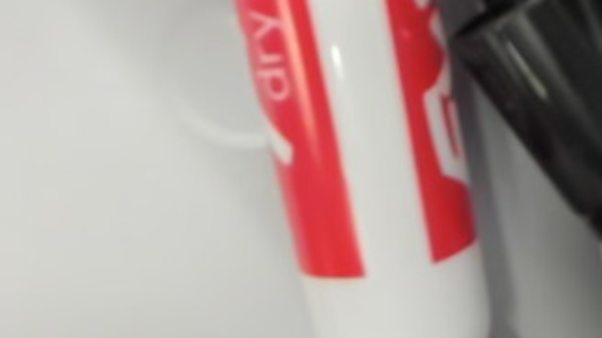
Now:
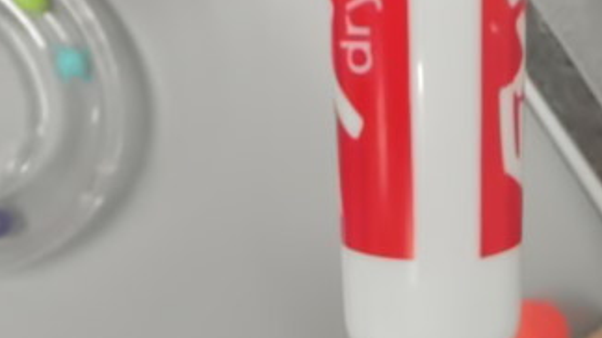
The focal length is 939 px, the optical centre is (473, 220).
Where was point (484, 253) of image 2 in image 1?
moved
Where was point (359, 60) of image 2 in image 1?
moved
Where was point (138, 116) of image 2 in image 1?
out of view
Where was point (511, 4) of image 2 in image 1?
moved
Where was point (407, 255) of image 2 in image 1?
moved
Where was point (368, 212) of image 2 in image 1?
moved
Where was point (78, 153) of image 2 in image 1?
out of view
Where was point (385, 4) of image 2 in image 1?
moved
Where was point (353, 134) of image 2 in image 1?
moved
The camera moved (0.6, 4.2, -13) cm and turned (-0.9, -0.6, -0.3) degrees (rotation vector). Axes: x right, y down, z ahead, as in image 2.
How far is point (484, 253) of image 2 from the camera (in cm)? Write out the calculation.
Same point in image 1: it moved, so can't triangulate
Depth by eye ≈ 12.2 cm
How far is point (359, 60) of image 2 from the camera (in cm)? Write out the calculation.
Same point in image 1: it moved, so can't triangulate
Depth by eye ≈ 11.6 cm
